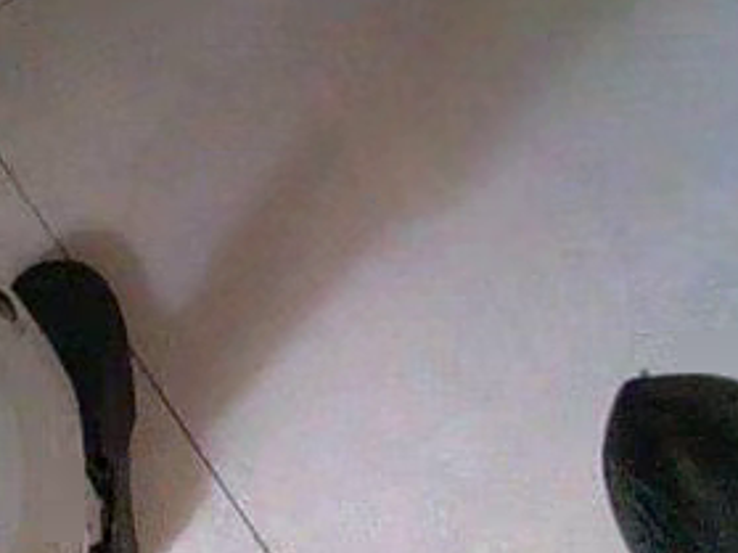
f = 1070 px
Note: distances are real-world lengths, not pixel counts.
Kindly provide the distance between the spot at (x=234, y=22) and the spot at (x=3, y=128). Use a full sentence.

Measured point to point, the spot at (x=234, y=22) and the spot at (x=3, y=128) are 13.8 cm apart.

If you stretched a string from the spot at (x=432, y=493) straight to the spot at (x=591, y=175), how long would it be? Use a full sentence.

Measured in 3D, the distance from the spot at (x=432, y=493) to the spot at (x=591, y=175) is 20.1 cm.

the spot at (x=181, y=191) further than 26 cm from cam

Yes.

